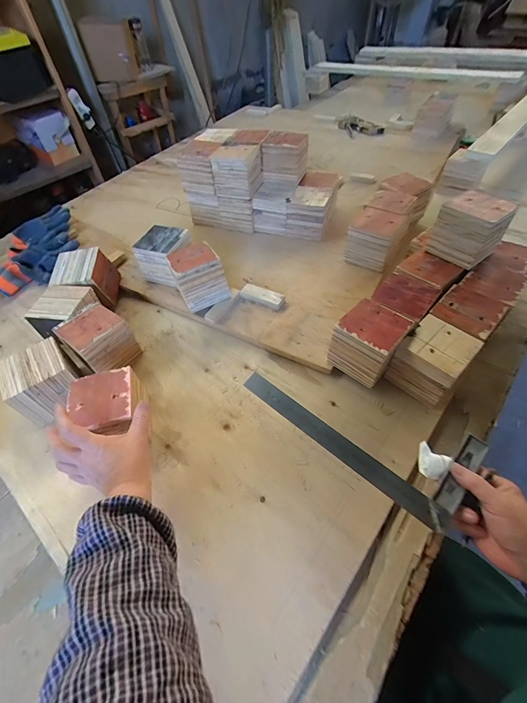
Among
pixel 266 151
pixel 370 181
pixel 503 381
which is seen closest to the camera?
pixel 503 381

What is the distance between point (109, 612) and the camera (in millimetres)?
249

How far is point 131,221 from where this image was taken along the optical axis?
3.303 ft

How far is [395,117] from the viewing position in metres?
2.132

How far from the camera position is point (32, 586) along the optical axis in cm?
41.9

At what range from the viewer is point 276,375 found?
22.68 inches

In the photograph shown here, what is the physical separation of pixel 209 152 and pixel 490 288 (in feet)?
2.342

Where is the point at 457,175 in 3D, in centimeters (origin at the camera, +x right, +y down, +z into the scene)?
(70.4, -63.7, 114.0)

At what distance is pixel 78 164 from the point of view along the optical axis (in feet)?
6.905

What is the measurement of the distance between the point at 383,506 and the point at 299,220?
68.0 centimetres

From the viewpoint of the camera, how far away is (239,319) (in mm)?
645

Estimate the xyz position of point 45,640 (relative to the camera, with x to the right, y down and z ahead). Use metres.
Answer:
(-0.265, 0.351, 0.383)

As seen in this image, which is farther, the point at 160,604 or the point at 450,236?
the point at 450,236

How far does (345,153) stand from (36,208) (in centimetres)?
197.4

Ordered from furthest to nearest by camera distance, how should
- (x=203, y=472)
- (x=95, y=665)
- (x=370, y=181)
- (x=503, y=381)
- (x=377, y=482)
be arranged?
1. (x=370, y=181)
2. (x=503, y=381)
3. (x=203, y=472)
4. (x=377, y=482)
5. (x=95, y=665)

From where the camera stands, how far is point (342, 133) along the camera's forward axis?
179.9cm

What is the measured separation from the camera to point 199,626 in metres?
0.366

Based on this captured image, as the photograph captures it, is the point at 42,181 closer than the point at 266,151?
No

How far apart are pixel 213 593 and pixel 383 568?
0.715 ft

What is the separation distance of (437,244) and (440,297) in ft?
0.461

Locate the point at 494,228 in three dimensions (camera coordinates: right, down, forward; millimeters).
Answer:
(413, -220, 563)

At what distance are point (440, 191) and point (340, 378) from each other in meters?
0.995
